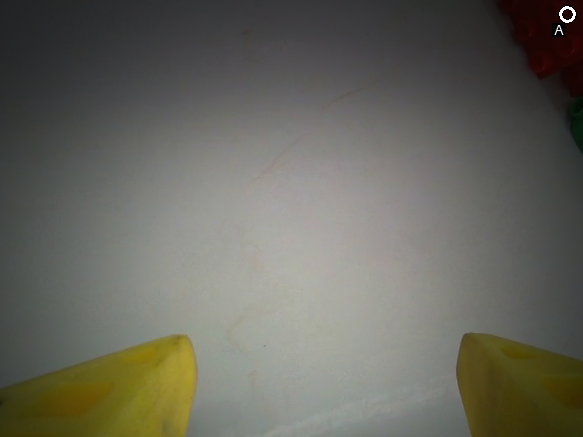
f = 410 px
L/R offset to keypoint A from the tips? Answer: 10.3 centimeters right
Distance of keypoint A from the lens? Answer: ~17.0 centimeters
